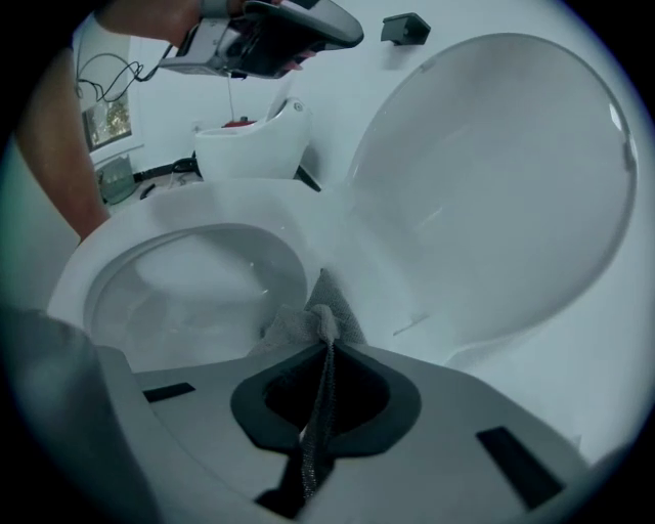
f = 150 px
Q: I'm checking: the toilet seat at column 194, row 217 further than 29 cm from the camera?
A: no
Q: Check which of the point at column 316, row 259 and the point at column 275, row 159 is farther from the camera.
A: point at column 275, row 159
